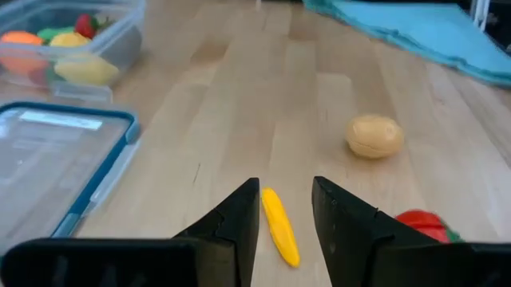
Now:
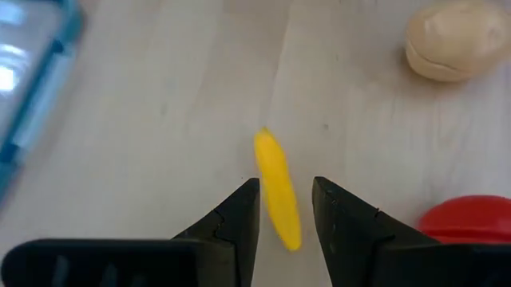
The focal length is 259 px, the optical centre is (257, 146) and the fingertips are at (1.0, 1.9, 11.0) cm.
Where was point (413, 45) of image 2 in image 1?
[350, 138]
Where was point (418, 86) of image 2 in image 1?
[360, 162]
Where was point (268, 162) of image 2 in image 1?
[271, 205]
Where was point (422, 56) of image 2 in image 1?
[356, 141]
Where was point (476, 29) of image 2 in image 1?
[380, 127]
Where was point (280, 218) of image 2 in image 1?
[281, 243]
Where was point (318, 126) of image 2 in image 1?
[301, 188]
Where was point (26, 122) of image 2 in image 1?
[100, 187]
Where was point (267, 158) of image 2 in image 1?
[270, 203]
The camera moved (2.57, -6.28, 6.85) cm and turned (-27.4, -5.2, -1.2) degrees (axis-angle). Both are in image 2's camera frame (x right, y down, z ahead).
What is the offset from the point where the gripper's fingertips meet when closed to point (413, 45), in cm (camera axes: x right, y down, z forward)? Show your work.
In image 1: (350, 138)
Lens distortion: small
With the camera's turn undone = (350, 138) rotated by (27.4, 5.2, 1.2) degrees = (396, 1)
Parallax in y = 1 - 45 = -44 px
Pixels from centre = 1 - 146 = -145 px
Depth = (focal length * move down - pixels from centre * move ahead) / parallax = (259 * (-6.28) - (-145) * 6.85) / (-44) = (-1626.52 - (-993.25)) / (-44) = -633.27 / (-44) = 14.4 cm
Right of the camera = (x - centre x) * depth / focal length = (413 - 257) * 14.4 / 259 = 8.7 cm
Down from the camera = (y - centre y) * depth / focal length = (45 - 146) * 14.4 / 259 = -5.6 cm
From the fingertips = (right, down, depth) - fingertips = (8.7, -5.6, 14.4) - (1.0, 1.9, 11.0) = (7.7, -7.5, 3.4) cm
Would closing now pinch that exact spot? no
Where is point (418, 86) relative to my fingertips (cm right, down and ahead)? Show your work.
In image 1: (360, 162)
Lens distortion: small
With the camera's turn undone = (360, 162) rotated by (27.4, 5.2, 1.2) degrees = (401, 32)
Parallax in y = 32 - 86 = -54 px
Pixels from centre = 32 - 146 = -114 px
Depth = (focal length * move down - pixels from centre * move ahead) / parallax = (259 * (-6.28) - (-114) * 6.85) / (-54) = (-1626.52 - (-780.9)) / (-54) = -845.62 / (-54) = 15.7 cm
Right of the camera: about 9.9 cm
Down from the camera: about -3.7 cm
From the fingertips = (right, down, depth) - fingertips = (9.9, -3.7, 15.7) - (1.0, 1.9, 11.0) = (8.9, -5.6, 4.7) cm
Would closing now pinch that exact spot? no
